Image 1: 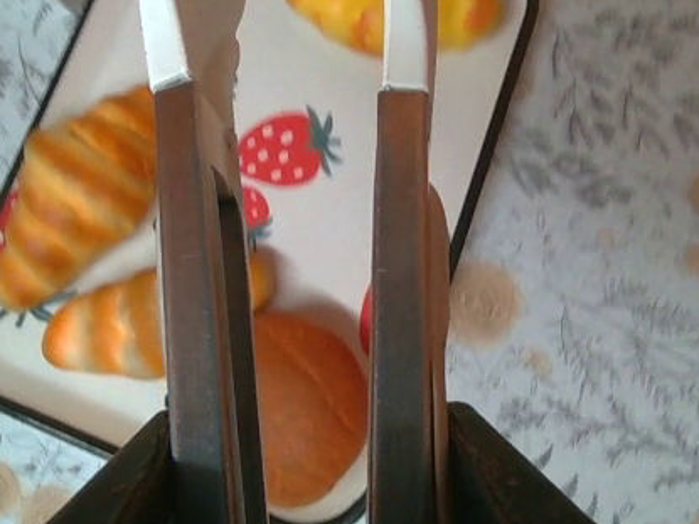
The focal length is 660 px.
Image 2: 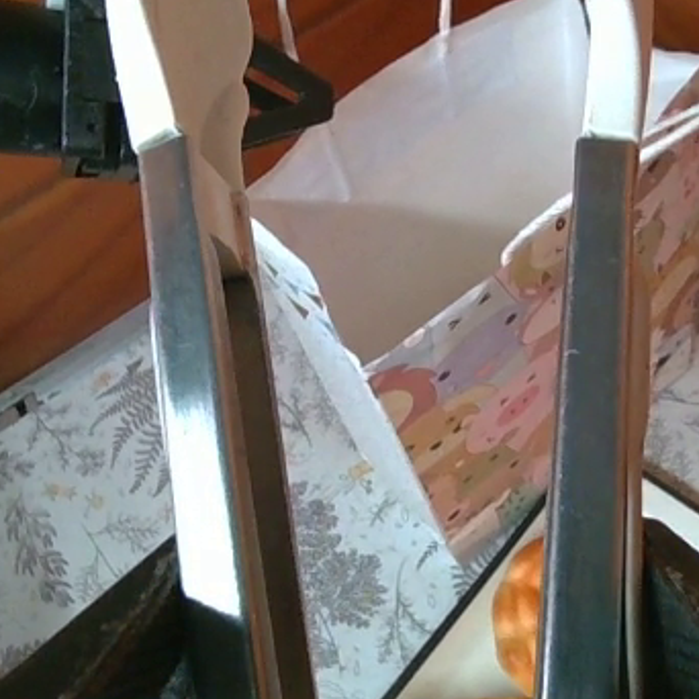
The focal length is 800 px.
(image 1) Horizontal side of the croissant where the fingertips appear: right
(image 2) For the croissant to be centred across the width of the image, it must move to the left.
